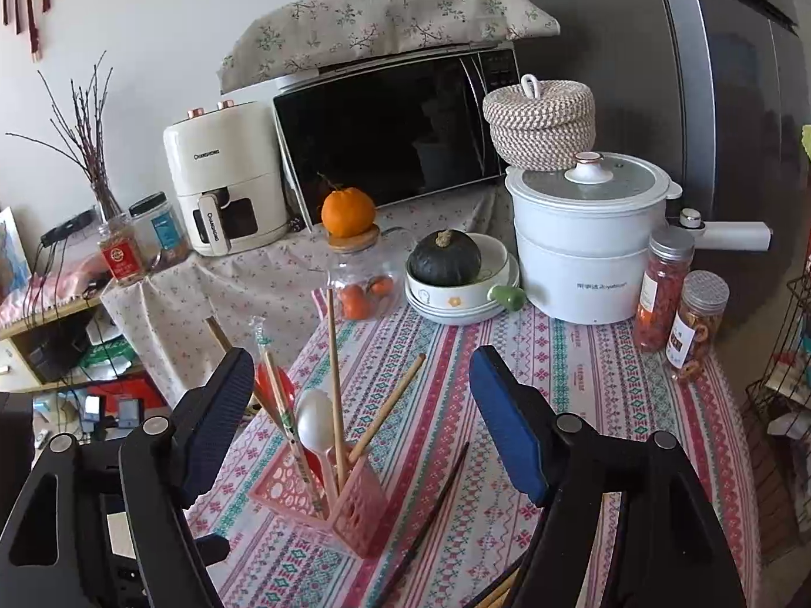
Edge to edge, the green pumpkin spans 4 in.
Comparing how far the green pumpkin and the wooden chopstick @ [342, 469] are from the camera, the farther is the green pumpkin.
Of the microwave and the holder @ [352, 521], the more distant from the viewpoint is the microwave.
